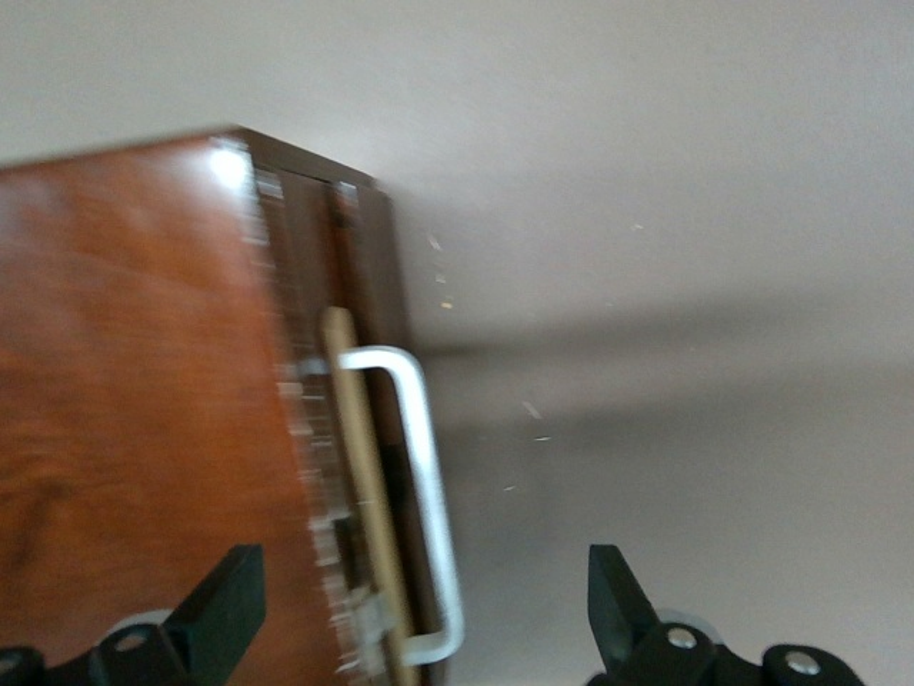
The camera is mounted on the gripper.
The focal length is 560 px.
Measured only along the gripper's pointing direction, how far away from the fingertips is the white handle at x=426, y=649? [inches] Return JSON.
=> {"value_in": 4.3}
